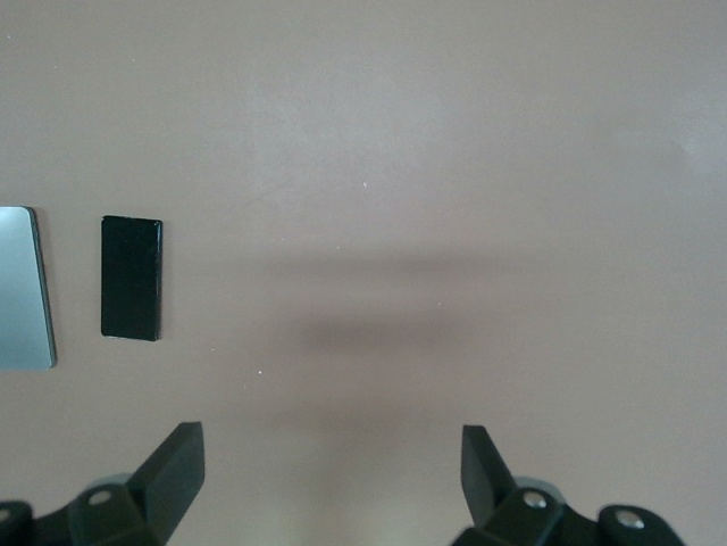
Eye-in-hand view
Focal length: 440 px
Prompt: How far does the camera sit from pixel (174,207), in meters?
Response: Around 0.545 m

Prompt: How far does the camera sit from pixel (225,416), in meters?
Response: Around 0.598 m

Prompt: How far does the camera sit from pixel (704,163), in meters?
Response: Around 0.548 m

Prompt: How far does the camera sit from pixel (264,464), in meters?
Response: Around 0.612 m

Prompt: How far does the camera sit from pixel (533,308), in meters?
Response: Around 0.579 m

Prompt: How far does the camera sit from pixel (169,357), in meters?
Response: Around 0.581 m

